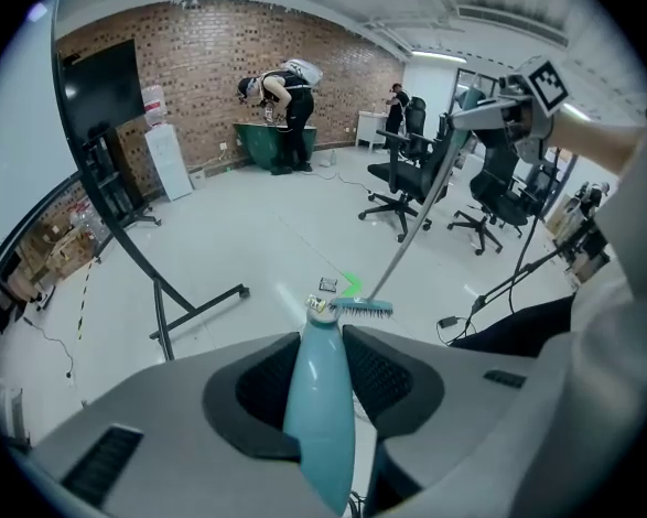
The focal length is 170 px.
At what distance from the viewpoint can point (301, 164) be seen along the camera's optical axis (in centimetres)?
194.1

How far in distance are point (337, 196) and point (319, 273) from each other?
954mm

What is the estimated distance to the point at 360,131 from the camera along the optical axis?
2.975 meters

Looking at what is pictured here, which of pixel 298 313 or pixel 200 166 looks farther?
pixel 200 166

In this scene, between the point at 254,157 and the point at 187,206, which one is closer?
the point at 187,206

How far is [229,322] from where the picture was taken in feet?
2.392

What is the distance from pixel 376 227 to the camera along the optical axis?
1.295 meters

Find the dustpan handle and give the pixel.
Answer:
(321, 411)

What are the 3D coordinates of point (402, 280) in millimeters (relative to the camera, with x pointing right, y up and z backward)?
(490, -137, -967)

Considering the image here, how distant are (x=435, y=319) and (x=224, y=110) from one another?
287.6cm

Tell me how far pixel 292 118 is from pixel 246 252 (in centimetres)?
149.1

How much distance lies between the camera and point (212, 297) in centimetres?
80.1

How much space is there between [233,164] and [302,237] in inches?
69.59

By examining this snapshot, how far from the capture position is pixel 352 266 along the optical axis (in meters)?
1.016

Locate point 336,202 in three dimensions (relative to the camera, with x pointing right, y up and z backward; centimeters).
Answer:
(12.7, 53.6, -149.9)

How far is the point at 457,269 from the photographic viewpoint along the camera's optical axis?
105.6 centimetres

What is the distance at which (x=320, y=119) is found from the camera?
2.297 meters

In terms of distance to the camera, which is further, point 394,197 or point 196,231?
point 394,197
